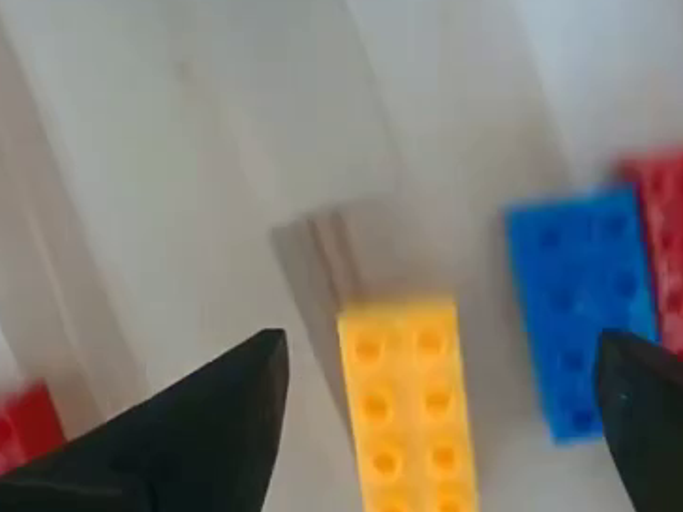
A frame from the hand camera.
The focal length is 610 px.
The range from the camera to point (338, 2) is 0.164 m.
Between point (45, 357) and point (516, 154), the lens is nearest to point (516, 154).
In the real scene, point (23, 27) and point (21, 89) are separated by 0.017 m, point to point.
